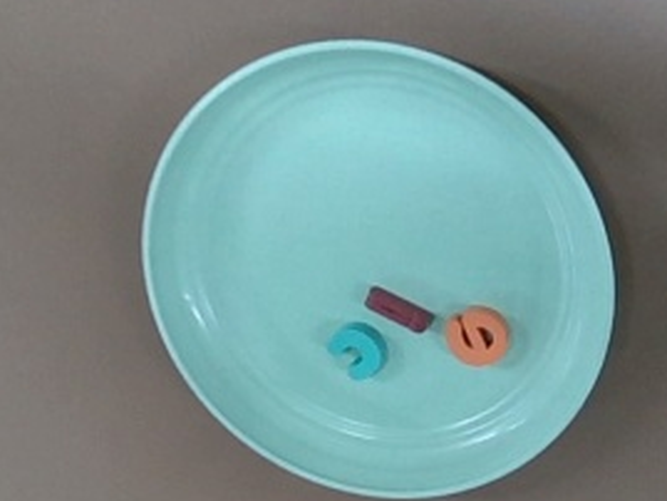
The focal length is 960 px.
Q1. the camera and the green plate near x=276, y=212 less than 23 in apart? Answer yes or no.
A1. Yes.

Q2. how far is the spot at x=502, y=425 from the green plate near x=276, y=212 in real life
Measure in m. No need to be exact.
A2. The distance is about 0.13 m.

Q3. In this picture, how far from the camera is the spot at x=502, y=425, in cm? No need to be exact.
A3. Looks like 41 cm.

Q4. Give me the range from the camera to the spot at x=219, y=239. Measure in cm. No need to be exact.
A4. Around 42 cm.

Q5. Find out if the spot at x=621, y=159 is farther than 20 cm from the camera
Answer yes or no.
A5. Yes.

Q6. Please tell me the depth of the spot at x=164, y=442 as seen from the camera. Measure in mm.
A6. The depth is 483 mm.

